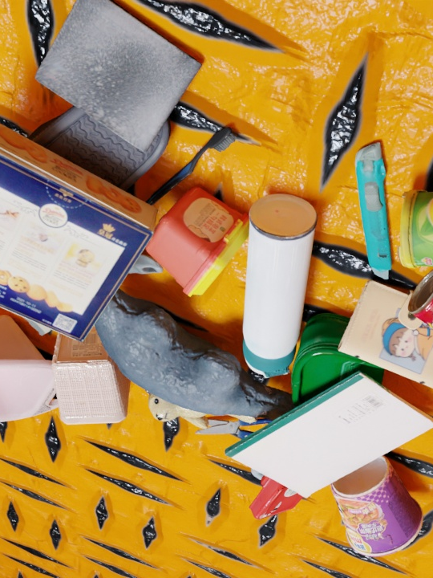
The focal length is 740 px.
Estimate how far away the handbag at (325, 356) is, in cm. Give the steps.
Edge pixels: (291, 371), (384, 371)
Actual size across the line of sight ≈ 10.6 cm
Size in the image = 384 - 291 = 93 px
Depth = focal length · actual size / size in the image = 740 · 10.6 / 93 = 84.3 cm
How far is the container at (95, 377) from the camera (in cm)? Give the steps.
Edge pixels: (92, 329), (92, 424)
Actual size across the line of sight ≈ 12.6 cm
Size in the image = 424 - 329 = 95 px
Depth = focal length · actual size / size in the image = 740 · 12.6 / 95 = 98.1 cm
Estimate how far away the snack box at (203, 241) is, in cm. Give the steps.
Edge pixels: (225, 204), (169, 274)
Actual size across the line of sight ≈ 9.2 cm
Size in the image = √((225 - 169)² + (274 - 204)²) = 90 px
Depth = focal length · actual size / size in the image = 740 · 9.2 / 90 = 75.6 cm
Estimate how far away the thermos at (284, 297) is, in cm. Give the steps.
Edge pixels: (283, 193), (273, 377)
Actual size across the line of sight ≈ 19.8 cm
Size in the image = √((283 - 273)² + (377 - 193)²) = 184 px
Depth = focal length · actual size / size in the image = 740 · 19.8 / 184 = 79.6 cm
